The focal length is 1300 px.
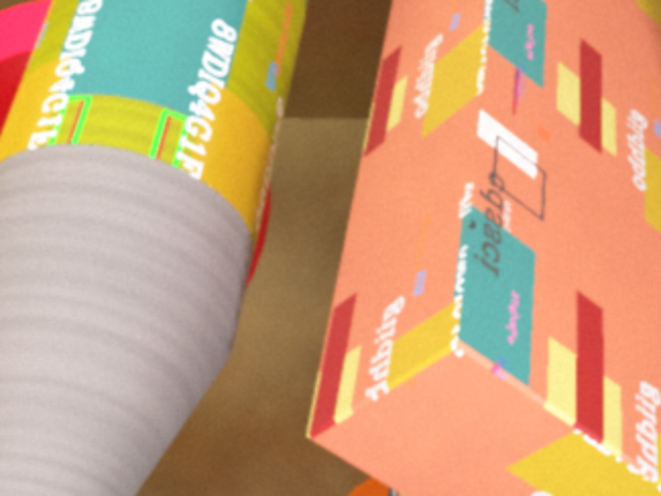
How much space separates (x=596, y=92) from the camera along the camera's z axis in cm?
29.6

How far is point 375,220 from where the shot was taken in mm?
270

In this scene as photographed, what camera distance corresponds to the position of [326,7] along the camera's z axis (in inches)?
17.25

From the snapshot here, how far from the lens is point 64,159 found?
0.26 metres

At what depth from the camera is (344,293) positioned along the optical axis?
0.859 ft

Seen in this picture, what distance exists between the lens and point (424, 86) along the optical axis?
0.29m

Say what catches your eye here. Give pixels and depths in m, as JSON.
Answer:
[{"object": "box", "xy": [566, 277], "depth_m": 0.248}]
